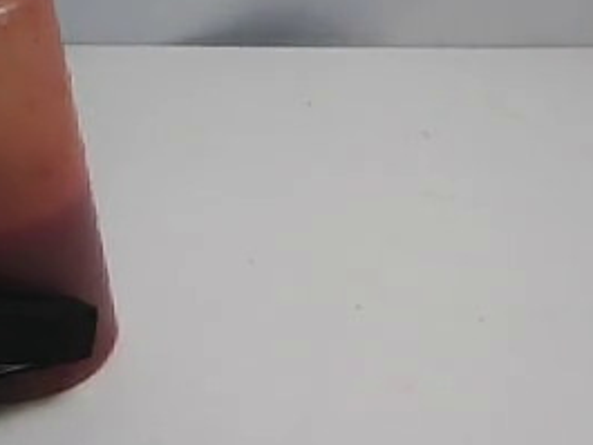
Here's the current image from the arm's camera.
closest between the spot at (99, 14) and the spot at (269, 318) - The spot at (269, 318).
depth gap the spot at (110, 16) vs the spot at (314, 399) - 33.3 centimeters.
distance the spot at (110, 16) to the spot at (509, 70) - 26.1 centimeters.
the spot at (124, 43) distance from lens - 75.7 centimeters.
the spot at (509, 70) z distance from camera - 69.7 centimeters.
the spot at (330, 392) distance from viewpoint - 41.7 centimeters.
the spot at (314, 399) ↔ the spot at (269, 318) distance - 6.0 centimeters.
